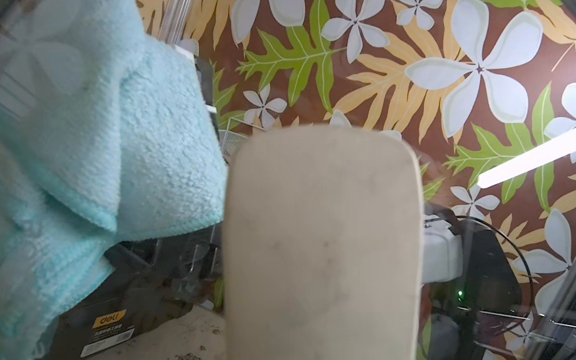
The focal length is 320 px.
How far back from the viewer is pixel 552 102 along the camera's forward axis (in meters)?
0.61

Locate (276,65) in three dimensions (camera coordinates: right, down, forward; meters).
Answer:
(-0.022, -0.238, 0.743)

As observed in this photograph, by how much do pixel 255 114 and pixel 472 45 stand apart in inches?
19.10

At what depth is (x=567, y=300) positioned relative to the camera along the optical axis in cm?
63.1

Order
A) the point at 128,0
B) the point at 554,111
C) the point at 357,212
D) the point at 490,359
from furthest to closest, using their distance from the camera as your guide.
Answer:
the point at 490,359, the point at 554,111, the point at 128,0, the point at 357,212

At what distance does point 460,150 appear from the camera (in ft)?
2.17

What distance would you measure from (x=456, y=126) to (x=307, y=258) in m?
0.71

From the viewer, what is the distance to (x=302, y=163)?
63 millimetres

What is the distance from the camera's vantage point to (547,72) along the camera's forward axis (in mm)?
605

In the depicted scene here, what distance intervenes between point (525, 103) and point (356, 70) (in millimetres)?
357

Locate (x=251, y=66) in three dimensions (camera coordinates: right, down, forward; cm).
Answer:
(-7.8, -24.0, 75.8)

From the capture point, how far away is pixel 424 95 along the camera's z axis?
669mm

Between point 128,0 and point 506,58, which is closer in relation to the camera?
point 128,0

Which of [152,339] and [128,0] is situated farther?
[152,339]

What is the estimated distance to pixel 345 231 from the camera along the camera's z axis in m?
0.06

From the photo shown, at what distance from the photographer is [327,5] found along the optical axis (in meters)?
0.71

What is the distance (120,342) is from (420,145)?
2.199 ft

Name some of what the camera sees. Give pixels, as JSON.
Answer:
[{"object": "glass", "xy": [68, 157]}]
